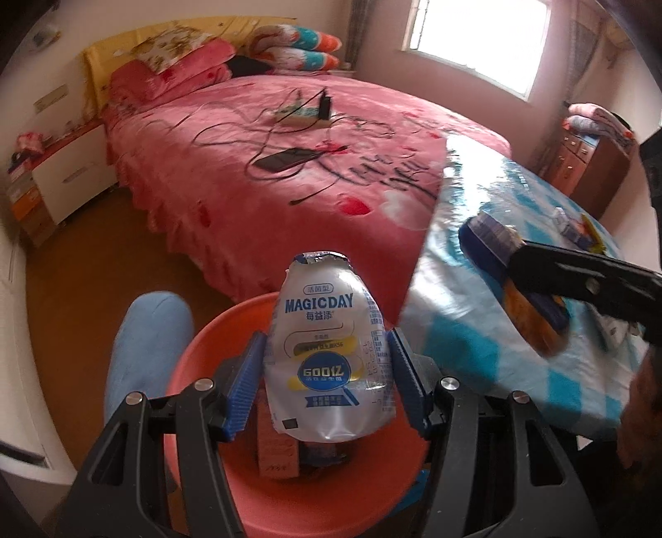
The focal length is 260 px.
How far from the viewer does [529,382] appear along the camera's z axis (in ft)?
0.39

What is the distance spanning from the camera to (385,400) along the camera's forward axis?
95 mm

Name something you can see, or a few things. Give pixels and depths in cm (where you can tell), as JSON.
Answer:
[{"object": "pink bed", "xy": [289, 166], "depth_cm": 44.4}, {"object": "pinkish carton", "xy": [275, 450]}, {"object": "white MAGICDAY drink bottle", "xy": [327, 356], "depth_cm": 10.4}, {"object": "red plastic basin", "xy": [207, 352], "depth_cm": 18.9}, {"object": "wrapper", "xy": [525, 306], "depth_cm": 8.3}]

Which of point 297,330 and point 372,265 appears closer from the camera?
point 297,330

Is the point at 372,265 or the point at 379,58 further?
the point at 379,58

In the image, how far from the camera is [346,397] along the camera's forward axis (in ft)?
0.31

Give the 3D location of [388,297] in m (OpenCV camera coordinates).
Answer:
(0.075, 0.034, 0.306)

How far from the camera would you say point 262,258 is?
0.40 meters

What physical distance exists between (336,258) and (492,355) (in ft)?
0.39

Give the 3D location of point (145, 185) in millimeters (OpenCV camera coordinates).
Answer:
(-585, -274, 628)

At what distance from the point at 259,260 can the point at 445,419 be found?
37.4 cm

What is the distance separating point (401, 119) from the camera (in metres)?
0.79

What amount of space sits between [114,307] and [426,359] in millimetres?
1023

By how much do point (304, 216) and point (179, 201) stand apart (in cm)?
36.0

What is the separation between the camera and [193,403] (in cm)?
6.2

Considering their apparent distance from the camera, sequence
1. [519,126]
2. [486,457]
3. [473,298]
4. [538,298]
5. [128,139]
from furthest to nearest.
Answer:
[519,126] → [128,139] → [473,298] → [538,298] → [486,457]

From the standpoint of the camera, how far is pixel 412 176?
48.2cm

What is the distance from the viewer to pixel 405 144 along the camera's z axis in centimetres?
61.5
